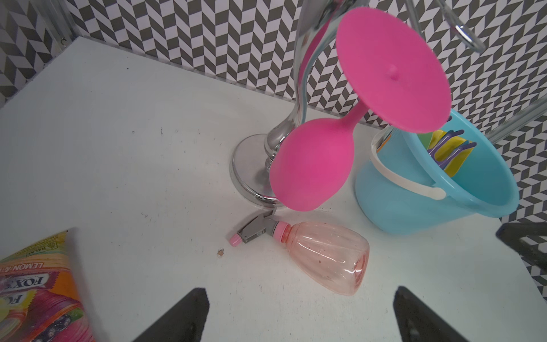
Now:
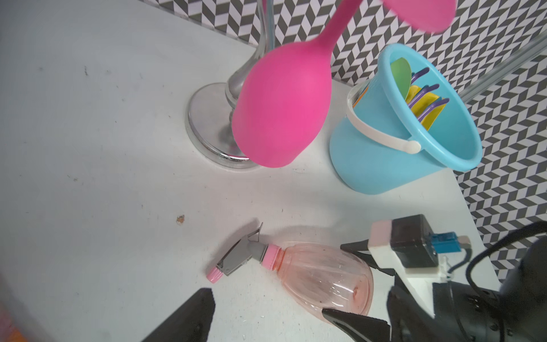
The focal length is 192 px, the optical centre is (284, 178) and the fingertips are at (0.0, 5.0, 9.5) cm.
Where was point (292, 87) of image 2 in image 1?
[319, 152]
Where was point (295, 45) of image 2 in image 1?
[322, 121]
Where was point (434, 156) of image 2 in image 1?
[461, 202]
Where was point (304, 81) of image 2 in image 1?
[330, 151]
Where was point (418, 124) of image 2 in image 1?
[441, 172]
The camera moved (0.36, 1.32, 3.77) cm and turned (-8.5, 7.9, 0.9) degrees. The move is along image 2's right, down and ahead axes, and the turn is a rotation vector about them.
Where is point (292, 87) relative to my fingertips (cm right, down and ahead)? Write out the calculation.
Match in image 1: (319, 152)
Lens distortion: small, but non-square pixels can throw off triangulation
Depth ≈ 13.6 cm
Right of the camera ≈ 0.6 cm
Down from the camera ≈ -6.0 cm
Offset = (right, down, depth) - fingertips = (0.6, -6.0, 13.6) - (0.0, 5.0, 9.5) = (0.6, -11.0, 4.1) cm
Is that point where the fingertips would close? no
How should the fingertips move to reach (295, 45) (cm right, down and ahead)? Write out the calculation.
Match in image 1: (322, 121)
Lens distortion: small
Without the rotation = (322, 121) rotated by (8.5, -7.9, -0.9) degrees = (295, 89)
Disparity in y = 89 - 45 = 44 px
Pixels from centre = 89 - 178 = -89 px
Depth = (focal length × move down - pixels from centre × move ahead) / disparity = (192 × 1.32 - (-89) × 3.77) / 44 = (253.44 - (-335.53)) / 44 = 588.97 / 44 = 13.4 cm
Right of the camera ≈ 0.8 cm
Down from the camera ≈ -8.8 cm
Offset = (right, down, depth) - fingertips = (0.8, -8.8, 13.4) - (0.0, 5.0, 9.5) = (0.8, -13.8, 3.9) cm
Is that point where the fingertips would close? no
